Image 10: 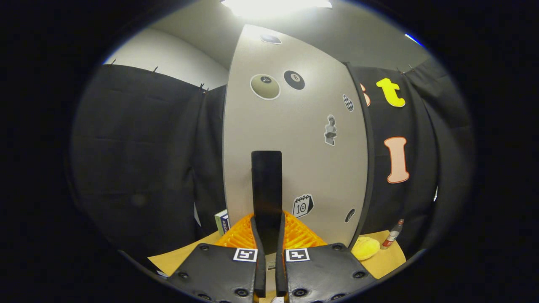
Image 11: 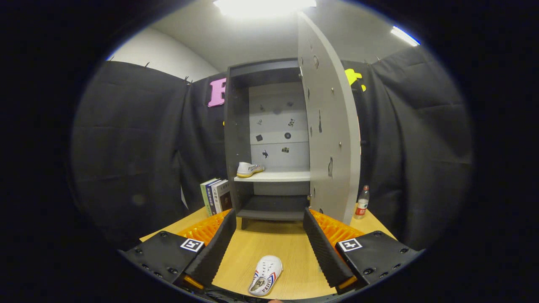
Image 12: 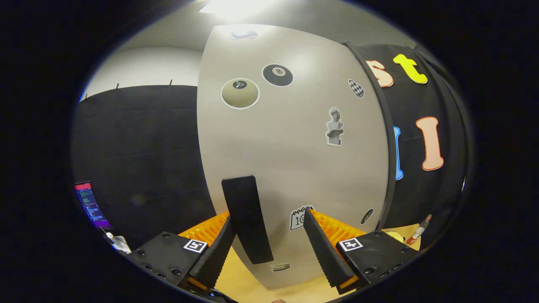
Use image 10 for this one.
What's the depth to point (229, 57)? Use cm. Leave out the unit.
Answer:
173
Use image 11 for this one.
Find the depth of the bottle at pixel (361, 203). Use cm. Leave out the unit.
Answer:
29
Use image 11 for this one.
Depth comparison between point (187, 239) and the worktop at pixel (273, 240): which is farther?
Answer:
worktop at pixel (273, 240)
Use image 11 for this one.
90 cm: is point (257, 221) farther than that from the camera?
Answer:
nope
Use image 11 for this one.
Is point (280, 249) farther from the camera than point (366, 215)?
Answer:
nope
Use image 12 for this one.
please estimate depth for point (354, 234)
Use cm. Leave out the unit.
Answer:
8
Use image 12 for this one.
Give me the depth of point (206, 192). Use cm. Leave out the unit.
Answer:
96
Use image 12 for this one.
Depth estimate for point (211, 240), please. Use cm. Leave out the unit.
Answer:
8
